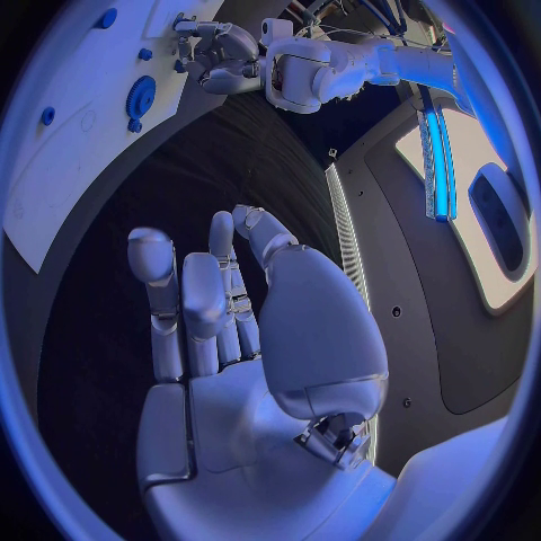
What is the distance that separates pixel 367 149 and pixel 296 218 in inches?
72.72

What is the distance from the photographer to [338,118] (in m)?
1.945

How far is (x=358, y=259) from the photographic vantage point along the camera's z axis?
4.865 ft

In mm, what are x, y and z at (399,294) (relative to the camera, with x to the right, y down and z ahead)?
(1170, 171, 1027)

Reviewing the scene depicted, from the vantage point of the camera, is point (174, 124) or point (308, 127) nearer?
point (174, 124)

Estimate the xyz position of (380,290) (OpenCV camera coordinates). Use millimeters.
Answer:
(1078, 150, 1196)

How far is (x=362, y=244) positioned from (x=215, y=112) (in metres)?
1.843

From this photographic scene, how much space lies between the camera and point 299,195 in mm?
1475

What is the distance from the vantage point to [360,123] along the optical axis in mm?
1857

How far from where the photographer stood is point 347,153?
2215 mm

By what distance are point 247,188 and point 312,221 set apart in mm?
786

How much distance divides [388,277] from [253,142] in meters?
1.625

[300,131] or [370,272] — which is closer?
[370,272]

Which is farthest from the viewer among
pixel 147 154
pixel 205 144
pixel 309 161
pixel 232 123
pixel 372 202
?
pixel 309 161

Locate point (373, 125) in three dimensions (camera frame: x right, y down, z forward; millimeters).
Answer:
(1859, -2008, 1782)

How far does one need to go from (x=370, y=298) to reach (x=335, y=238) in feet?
2.441

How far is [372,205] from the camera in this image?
1526 mm

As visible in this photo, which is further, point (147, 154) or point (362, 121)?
point (362, 121)

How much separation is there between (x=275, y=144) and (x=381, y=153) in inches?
60.46

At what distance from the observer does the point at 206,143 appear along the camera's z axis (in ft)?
2.808

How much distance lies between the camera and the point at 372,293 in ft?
4.115

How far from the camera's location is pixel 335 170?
2370 millimetres

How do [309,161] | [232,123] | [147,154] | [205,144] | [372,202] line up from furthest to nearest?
[309,161]
[372,202]
[232,123]
[205,144]
[147,154]
